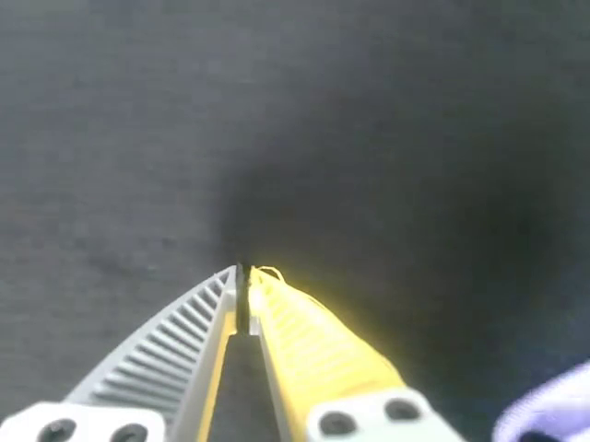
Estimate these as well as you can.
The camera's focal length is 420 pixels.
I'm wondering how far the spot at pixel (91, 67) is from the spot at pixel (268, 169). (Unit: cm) That's roughly 6.3 cm.
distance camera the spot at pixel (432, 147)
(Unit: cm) Approximately 13.1 cm.
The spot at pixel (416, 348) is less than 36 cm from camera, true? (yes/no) Yes.
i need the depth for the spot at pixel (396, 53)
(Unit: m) Roughly 0.124 m from the viewpoint.
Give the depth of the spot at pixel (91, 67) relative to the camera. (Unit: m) Roughly 0.130 m from the viewpoint.
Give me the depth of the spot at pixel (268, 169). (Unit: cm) Close to 13.5 cm.
